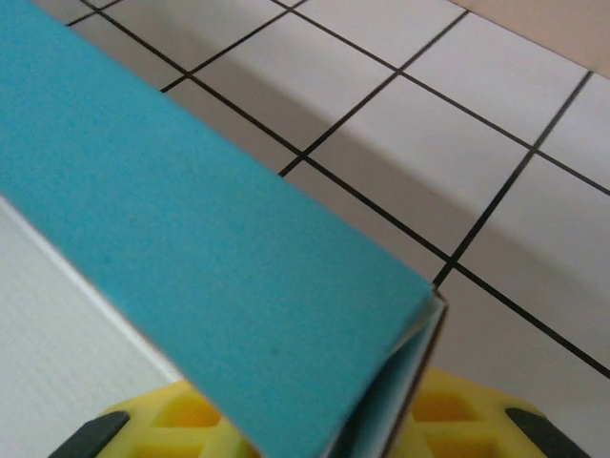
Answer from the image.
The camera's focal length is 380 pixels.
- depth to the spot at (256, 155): 217 mm
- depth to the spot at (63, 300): 172 mm
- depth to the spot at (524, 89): 253 mm
